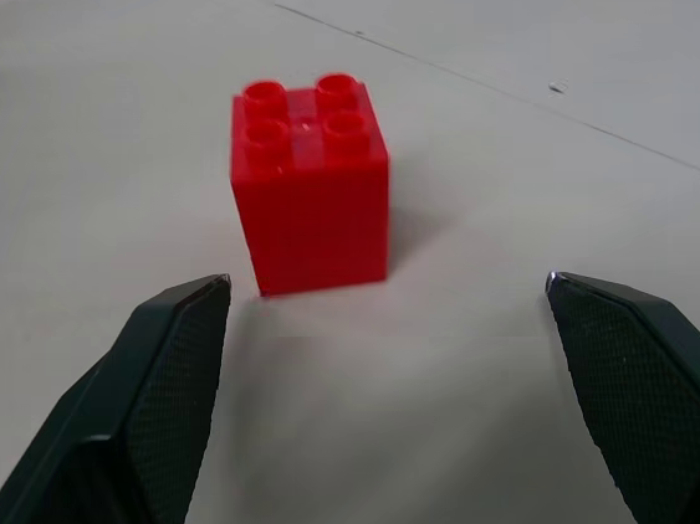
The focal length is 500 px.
**Tell me the width of the red cube in the real world. I need it in cm.**
3 cm

**Measure the red cube for me, longest side. I need it in cm.**
5 cm

**What's the z-distance of the red cube from the camera, in cm?**
9 cm

